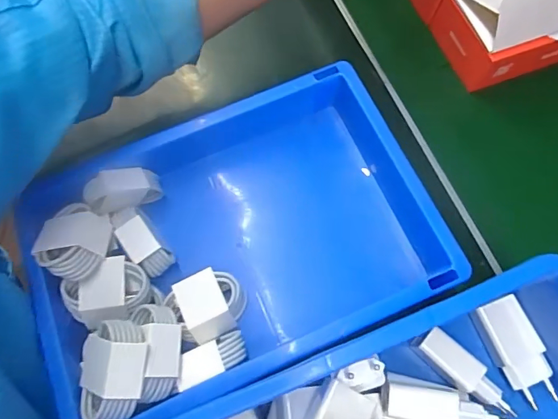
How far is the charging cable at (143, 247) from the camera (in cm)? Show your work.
Edges: (117, 212), (163, 273)
Real size ~ 6.5 cm
Apparent size = sqrt((163 - 117)**2 + (273 - 212)**2) = 76 px
Focal length ~ 440 px
Distance = focal length * real size / apparent size = 440 * 6.5 / 76 = 37.6 cm
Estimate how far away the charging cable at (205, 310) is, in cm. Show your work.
Edges: (178, 320), (241, 287)
Real size ~ 5.9 cm
Apparent size = sqrt((241 - 178)**2 + (320 - 287)**2) = 71 px
Distance = focal length * real size / apparent size = 440 * 5.9 / 71 = 36.6 cm
